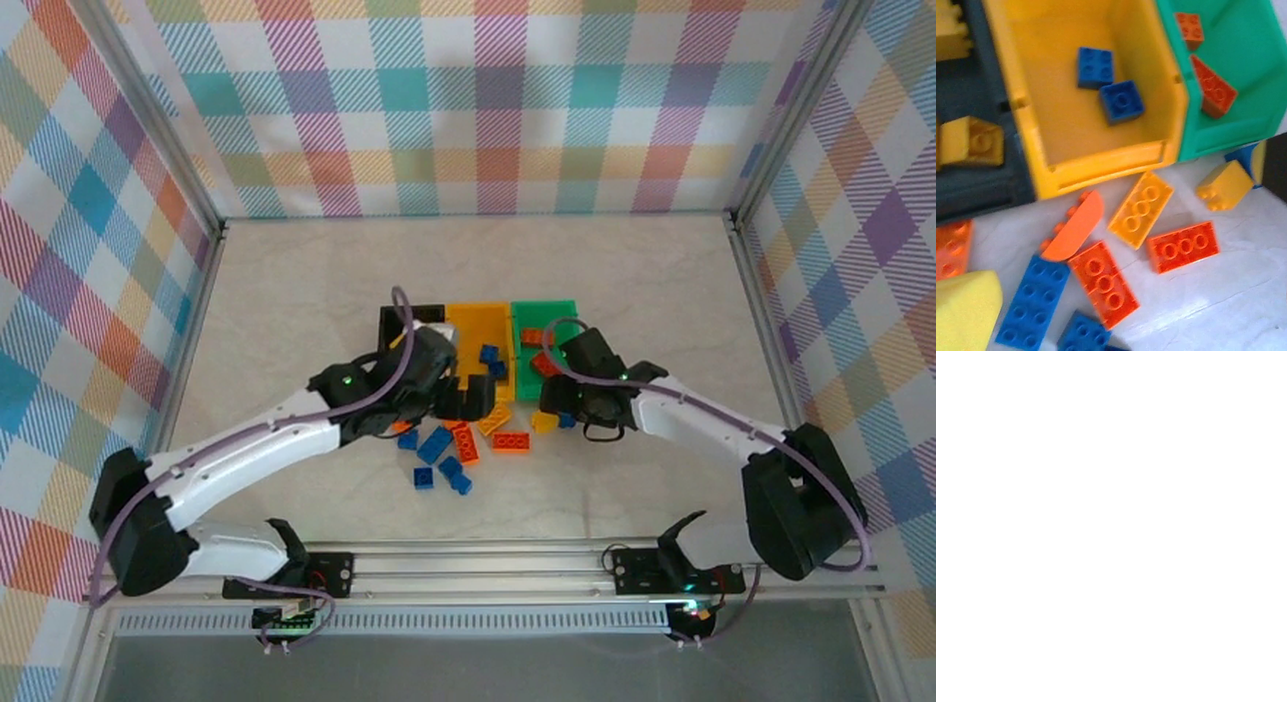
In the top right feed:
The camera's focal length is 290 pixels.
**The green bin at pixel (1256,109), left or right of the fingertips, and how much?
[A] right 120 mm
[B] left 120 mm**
A

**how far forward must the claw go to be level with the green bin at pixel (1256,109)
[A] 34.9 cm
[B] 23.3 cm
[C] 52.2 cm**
B

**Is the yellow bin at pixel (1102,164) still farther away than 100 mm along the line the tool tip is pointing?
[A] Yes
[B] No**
A

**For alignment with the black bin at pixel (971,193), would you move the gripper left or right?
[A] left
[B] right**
A

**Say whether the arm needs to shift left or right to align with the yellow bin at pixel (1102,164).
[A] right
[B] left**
B

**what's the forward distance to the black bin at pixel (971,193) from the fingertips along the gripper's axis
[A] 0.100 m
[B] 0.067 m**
A

